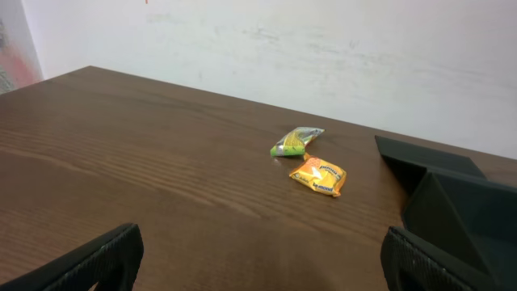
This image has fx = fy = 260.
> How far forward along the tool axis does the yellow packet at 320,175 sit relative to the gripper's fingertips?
About 251 millimeters
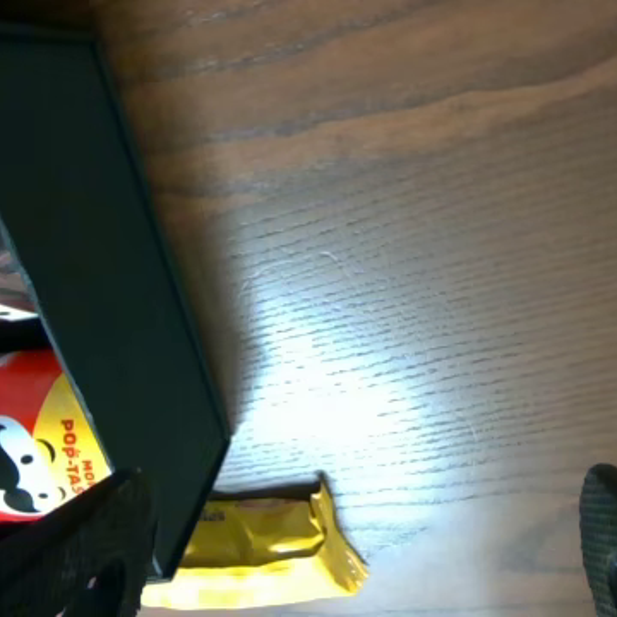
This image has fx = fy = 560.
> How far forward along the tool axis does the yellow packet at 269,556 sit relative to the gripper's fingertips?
About 114 millimeters
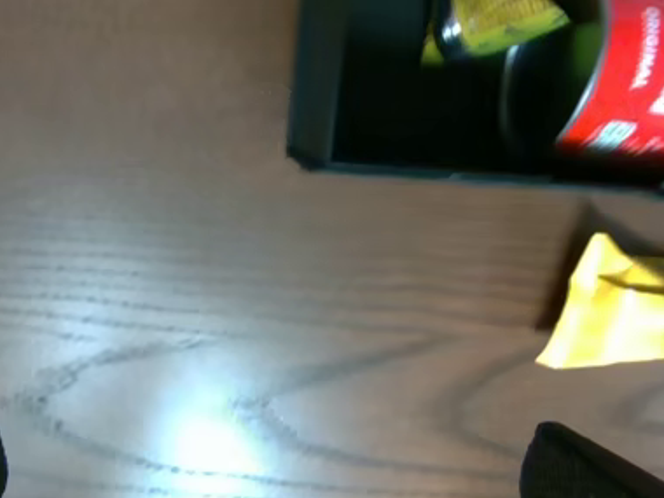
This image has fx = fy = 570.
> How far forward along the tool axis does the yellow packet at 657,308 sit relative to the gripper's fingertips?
About 140 millimeters
